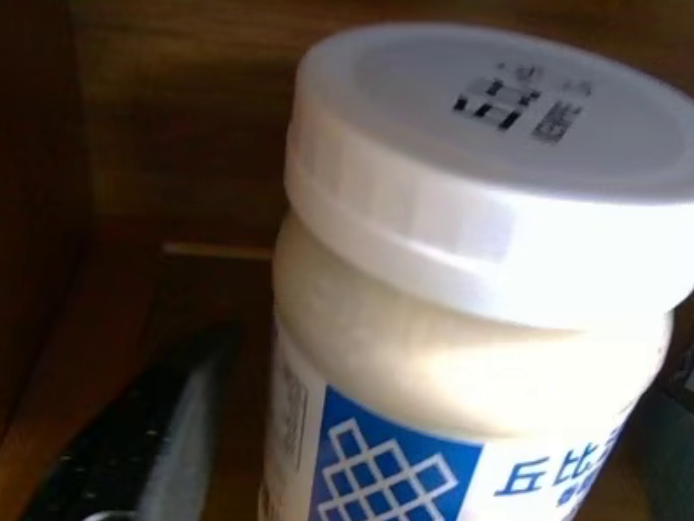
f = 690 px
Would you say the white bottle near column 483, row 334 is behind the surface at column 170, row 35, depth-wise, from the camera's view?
no
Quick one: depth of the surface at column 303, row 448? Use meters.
0.097 m
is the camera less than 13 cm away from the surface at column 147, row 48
no
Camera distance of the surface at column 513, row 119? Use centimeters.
7.6 cm
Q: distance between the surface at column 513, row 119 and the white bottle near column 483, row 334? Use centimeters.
2.4 cm
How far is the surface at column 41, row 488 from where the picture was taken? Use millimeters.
70 mm
